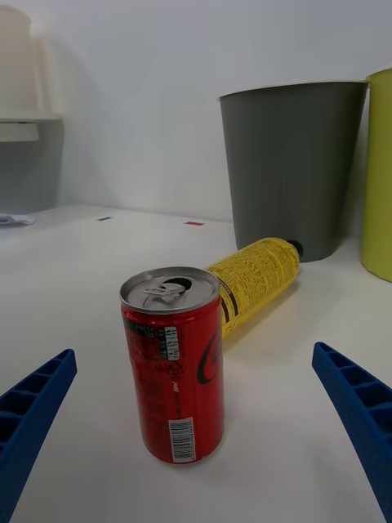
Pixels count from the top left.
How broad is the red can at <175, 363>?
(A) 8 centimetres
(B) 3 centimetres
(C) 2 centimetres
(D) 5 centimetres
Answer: (D)
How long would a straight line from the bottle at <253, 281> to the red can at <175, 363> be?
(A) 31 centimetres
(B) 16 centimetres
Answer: (B)
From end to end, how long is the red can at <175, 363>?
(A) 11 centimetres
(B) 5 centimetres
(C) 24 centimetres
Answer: (A)
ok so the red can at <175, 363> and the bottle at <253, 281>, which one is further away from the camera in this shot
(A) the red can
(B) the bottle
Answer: (B)
